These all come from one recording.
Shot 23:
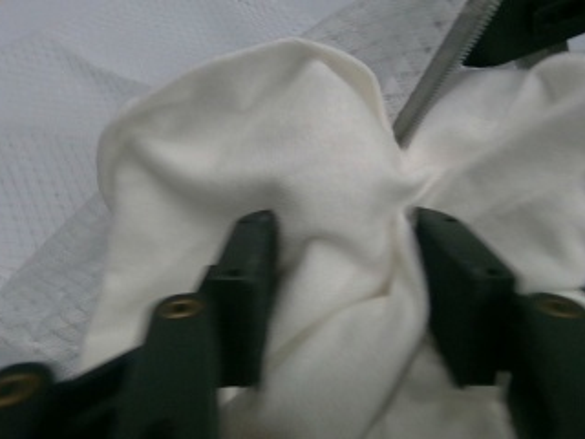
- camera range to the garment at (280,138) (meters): 0.10
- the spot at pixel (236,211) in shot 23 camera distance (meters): 0.10
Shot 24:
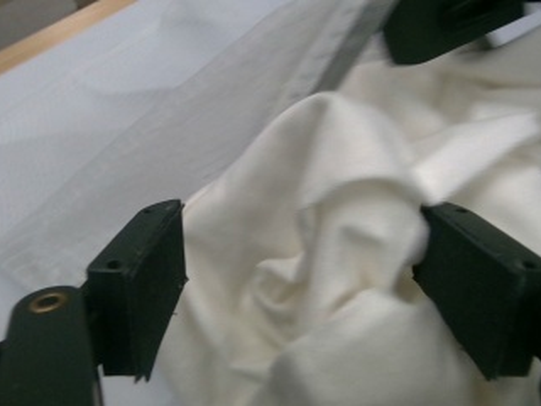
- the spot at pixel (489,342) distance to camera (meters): 0.08
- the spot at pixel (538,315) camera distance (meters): 0.07
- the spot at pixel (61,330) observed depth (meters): 0.06
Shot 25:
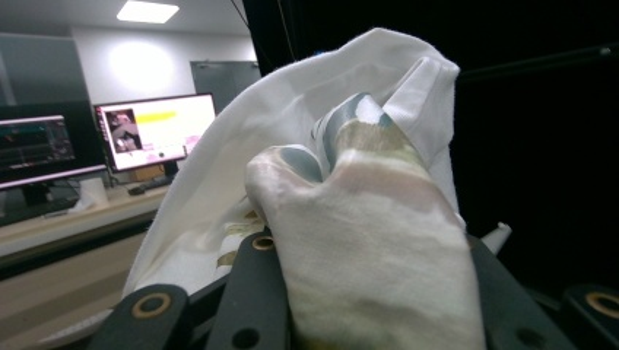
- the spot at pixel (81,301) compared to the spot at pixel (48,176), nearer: spot at pixel (81,301)
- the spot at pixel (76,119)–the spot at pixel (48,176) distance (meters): 0.31
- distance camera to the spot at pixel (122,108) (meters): 1.68
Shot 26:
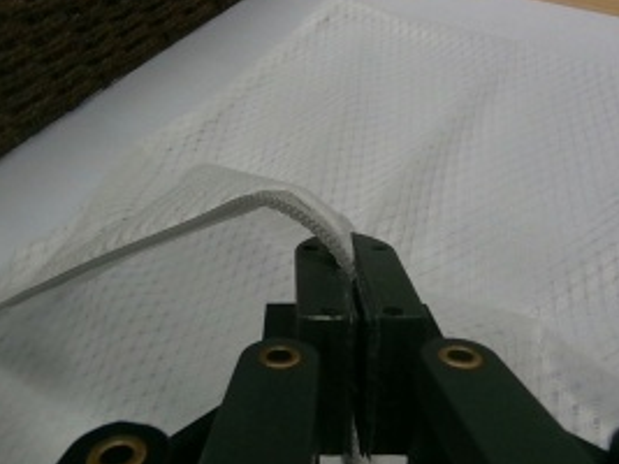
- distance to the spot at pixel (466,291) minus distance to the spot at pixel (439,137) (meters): -0.06
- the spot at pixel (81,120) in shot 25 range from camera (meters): 1.59
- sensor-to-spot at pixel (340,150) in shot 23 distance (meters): 0.09
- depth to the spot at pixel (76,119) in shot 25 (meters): 1.58
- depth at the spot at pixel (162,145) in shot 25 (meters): 1.80
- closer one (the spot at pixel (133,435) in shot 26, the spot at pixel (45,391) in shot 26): spot at pixel (133,435) in shot 26
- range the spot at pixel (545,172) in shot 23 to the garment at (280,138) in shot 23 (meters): 0.07
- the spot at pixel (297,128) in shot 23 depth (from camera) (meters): 0.10
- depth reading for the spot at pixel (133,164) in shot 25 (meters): 1.71
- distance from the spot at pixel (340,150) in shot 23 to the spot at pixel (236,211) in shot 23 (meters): 0.03
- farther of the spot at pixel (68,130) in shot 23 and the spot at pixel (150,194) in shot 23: spot at pixel (68,130) in shot 23
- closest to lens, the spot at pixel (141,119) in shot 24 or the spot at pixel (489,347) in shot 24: spot at pixel (489,347) in shot 24
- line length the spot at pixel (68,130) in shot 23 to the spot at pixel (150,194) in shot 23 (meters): 0.14
